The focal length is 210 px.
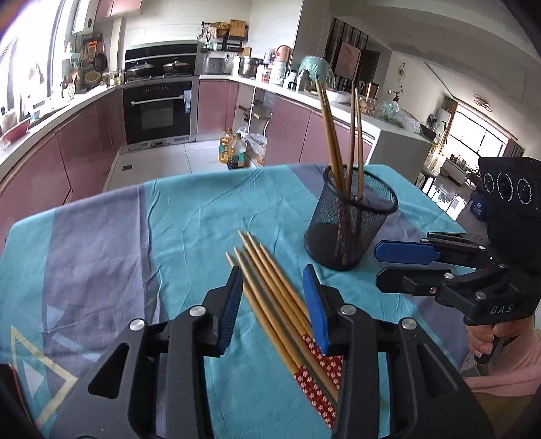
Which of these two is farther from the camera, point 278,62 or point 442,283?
point 278,62

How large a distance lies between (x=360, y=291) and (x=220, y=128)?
2.353 m

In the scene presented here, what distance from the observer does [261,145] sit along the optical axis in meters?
1.525

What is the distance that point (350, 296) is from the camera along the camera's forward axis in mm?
198

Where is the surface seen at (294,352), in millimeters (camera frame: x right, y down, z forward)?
(18, 110, 146)

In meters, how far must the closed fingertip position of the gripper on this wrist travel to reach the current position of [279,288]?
0.070

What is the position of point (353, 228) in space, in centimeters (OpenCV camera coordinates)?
(7.5, 0.8, 18.4)

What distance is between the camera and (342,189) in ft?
0.620

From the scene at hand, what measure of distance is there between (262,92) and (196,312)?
165.9cm

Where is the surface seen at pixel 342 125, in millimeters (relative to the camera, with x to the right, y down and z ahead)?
(287, -388, 764)

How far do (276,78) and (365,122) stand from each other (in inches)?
45.21

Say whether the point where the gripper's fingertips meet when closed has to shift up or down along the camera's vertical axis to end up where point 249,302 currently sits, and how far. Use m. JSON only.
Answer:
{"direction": "down", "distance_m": 0.040}

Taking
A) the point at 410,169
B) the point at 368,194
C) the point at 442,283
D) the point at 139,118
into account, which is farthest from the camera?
the point at 139,118

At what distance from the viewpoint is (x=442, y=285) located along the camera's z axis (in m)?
0.087

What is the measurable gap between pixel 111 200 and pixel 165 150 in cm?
202.6

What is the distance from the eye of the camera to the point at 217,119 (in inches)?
81.01

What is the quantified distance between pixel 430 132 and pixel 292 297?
2.878 meters

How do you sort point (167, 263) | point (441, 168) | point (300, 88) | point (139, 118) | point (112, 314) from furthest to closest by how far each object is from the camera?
1. point (441, 168)
2. point (139, 118)
3. point (300, 88)
4. point (167, 263)
5. point (112, 314)

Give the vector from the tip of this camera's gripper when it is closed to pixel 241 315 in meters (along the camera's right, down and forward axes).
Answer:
(-0.027, 0.049, 0.035)

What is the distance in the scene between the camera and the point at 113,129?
4.748 feet

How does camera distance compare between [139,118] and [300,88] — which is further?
[139,118]

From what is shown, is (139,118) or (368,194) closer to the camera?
(368,194)

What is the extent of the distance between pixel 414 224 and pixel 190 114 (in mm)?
2214

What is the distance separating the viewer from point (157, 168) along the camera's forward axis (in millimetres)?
1623

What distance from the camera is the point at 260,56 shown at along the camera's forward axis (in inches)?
68.33

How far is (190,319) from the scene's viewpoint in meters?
0.068

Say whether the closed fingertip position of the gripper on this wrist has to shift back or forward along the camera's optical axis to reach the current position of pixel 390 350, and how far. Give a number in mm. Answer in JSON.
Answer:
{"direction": "back", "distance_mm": 74}
